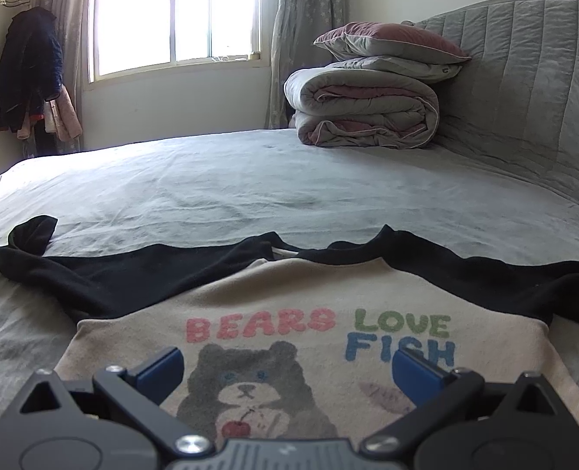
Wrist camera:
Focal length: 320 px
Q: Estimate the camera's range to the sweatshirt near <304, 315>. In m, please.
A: roughly 0.24 m
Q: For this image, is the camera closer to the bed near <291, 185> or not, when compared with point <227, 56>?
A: yes
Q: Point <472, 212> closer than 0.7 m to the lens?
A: yes
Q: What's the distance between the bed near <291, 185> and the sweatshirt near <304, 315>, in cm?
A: roughly 39 cm
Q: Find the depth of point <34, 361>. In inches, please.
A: roughly 7 in
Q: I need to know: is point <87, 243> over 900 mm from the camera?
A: no
